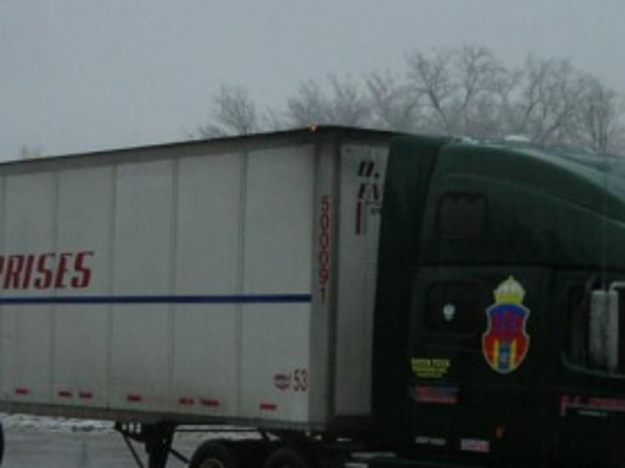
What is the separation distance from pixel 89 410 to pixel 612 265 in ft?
23.1

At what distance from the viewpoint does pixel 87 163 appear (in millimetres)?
18668

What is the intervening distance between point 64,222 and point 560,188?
22.7ft

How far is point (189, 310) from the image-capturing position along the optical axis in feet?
55.6

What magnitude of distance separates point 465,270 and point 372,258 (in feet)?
4.31

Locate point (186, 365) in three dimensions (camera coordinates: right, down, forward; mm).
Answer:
(-1260, 1318, 16922)

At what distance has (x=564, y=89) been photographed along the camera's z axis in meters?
73.4

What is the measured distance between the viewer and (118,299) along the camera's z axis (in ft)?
59.0

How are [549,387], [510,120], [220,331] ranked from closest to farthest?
[549,387] → [220,331] → [510,120]

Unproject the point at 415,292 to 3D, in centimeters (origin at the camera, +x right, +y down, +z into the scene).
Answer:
(92, 53, 1508)

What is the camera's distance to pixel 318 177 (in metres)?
15.6

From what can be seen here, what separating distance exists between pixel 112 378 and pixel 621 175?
6415 millimetres

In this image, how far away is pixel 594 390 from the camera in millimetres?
13386

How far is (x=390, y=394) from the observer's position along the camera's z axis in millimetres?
15287

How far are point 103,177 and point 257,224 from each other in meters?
2.81

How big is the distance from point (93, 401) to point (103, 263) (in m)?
1.50

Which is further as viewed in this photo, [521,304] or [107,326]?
[107,326]

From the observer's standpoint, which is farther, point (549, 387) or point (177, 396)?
point (177, 396)

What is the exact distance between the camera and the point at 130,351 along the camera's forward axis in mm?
17732

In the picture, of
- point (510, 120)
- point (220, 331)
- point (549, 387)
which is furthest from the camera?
point (510, 120)

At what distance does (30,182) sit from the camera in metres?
19.6

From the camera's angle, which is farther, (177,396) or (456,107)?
(456,107)

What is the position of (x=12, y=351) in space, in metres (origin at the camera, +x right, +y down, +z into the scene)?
(-3.48, 1.37, 19.66)
